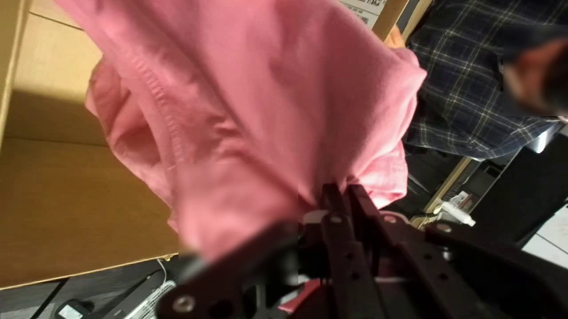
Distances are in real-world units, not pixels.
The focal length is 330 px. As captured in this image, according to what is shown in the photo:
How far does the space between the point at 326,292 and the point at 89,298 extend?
2.02 metres

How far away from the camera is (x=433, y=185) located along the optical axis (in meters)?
2.14

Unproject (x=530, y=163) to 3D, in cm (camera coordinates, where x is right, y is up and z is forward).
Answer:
(102.0, -0.8, 135.8)

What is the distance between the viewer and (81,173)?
458 mm

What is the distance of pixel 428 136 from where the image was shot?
3.311ft

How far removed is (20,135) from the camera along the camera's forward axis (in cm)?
45.0

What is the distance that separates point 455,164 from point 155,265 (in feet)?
6.30

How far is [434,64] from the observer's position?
906 mm

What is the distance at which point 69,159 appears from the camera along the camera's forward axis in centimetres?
47.0

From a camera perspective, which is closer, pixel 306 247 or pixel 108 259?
pixel 306 247

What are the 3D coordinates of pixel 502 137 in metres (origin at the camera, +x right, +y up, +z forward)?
(0.573, 0.063, 0.860)

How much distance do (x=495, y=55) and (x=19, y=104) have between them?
0.98m

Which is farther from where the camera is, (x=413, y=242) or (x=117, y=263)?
(x=117, y=263)

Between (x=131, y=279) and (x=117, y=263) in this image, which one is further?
(x=131, y=279)

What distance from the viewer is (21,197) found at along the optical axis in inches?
15.00

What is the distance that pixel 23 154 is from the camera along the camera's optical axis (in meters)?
0.44

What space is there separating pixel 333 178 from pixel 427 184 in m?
2.23

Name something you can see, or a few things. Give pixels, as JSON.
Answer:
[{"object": "pink cloth", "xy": [275, 89]}]
